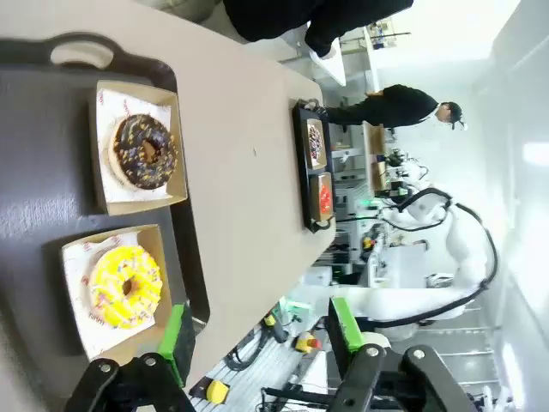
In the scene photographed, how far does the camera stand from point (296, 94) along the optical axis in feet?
2.959

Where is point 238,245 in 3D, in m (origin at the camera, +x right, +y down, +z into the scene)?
(-0.058, 0.064, 0.586)

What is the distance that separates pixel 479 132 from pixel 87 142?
4.772 metres

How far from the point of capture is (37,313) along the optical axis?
235 millimetres

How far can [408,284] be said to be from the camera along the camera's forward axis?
268.3cm

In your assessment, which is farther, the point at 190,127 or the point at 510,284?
the point at 510,284

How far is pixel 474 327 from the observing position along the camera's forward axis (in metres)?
3.642

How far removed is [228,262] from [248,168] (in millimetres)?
200

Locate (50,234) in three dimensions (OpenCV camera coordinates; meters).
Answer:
(-0.221, 0.023, 0.259)

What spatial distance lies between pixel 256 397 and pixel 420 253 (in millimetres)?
2295

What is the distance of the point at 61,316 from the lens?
261mm

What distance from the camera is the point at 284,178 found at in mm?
796

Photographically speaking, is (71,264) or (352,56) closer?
(71,264)

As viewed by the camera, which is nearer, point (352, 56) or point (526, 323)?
point (526, 323)

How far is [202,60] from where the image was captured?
1.629ft

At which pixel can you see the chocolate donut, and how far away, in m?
(144, 152), 0.346 m

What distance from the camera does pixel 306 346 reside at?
1.187m

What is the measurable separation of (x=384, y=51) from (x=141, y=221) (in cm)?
423.7
